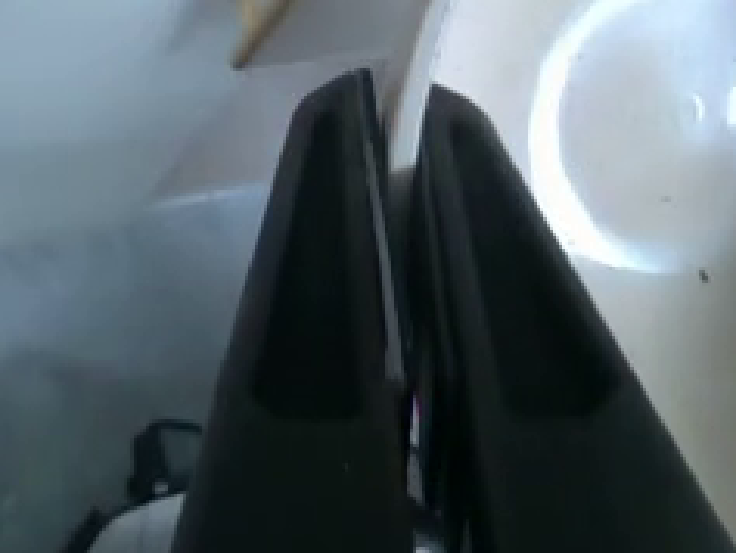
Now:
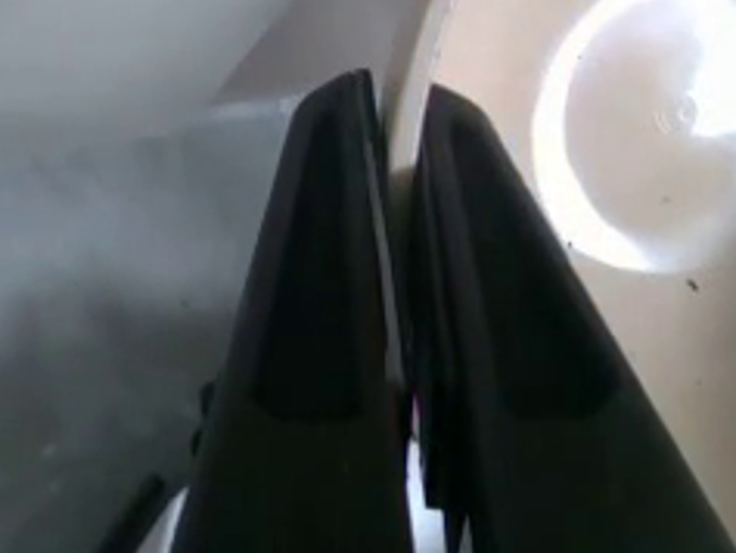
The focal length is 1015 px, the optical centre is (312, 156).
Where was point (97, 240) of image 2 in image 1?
[57, 315]
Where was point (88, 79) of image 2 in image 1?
[40, 195]
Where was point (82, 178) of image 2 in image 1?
[44, 262]
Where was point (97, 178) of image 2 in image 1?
[57, 262]
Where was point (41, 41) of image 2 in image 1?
out of view
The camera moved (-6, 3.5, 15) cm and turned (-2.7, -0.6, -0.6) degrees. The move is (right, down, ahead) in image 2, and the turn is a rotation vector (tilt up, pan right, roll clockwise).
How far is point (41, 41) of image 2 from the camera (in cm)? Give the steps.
In image 1: out of view, so can't triangulate
Estimated depth ≈ 48.1 cm
